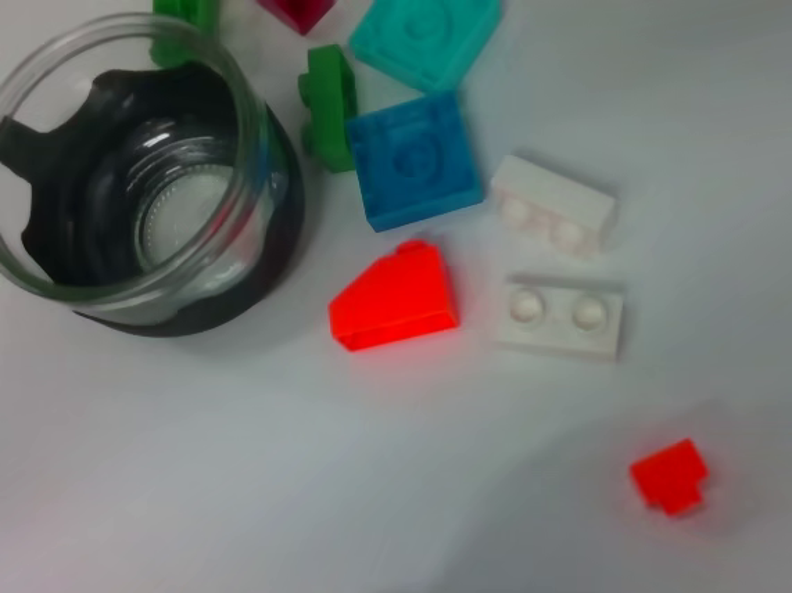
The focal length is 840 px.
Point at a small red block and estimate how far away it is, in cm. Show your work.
Pixel: (670, 475)
Endpoints: (641, 498), (706, 466)
Span in pixels = √((706 - 641)² + (498 - 466)²) = 72 px
Physical span ≈ 1.7 cm
Depth = focal length · physical span / span in pixels = 840 · 1.7 / 72 = 19.8 cm
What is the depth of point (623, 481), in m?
0.209
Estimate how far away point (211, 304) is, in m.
0.220
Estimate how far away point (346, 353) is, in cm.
23.2
